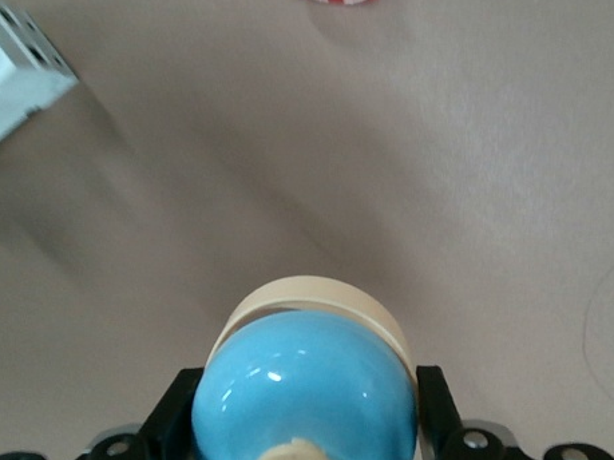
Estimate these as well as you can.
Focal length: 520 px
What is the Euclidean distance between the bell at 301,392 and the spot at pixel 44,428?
196 mm.
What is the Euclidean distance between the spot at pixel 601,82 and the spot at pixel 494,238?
75 mm.
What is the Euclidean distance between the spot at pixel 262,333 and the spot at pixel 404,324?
111 mm.
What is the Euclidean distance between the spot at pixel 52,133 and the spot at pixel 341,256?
135 mm.
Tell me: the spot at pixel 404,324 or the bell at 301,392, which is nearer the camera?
The bell at 301,392.
